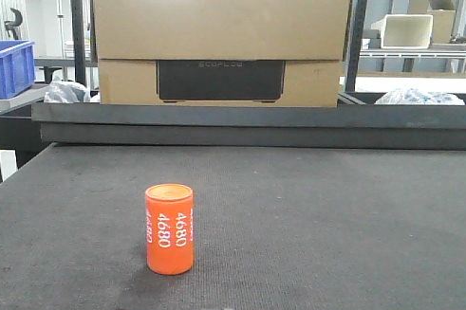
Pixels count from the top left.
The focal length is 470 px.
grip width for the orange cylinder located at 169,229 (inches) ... 1.8
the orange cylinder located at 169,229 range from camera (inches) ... 17.3
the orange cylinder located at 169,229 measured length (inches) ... 3.5
